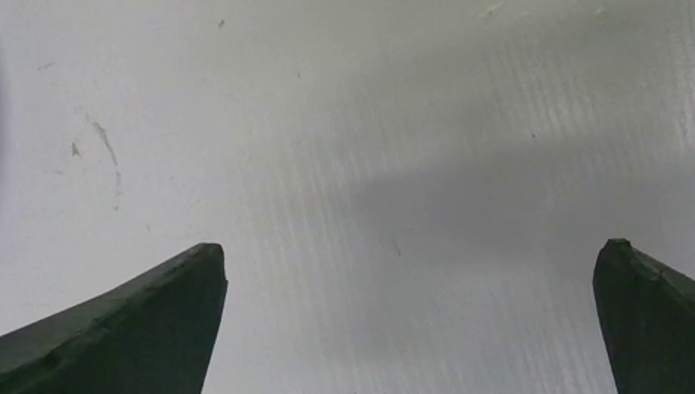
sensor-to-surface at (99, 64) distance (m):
0.260
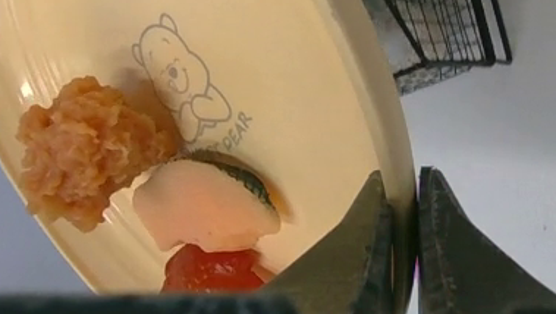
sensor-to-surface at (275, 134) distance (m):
0.174
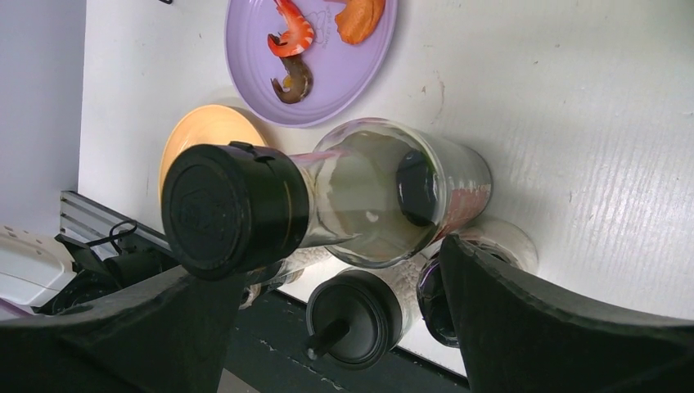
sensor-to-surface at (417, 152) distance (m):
0.142
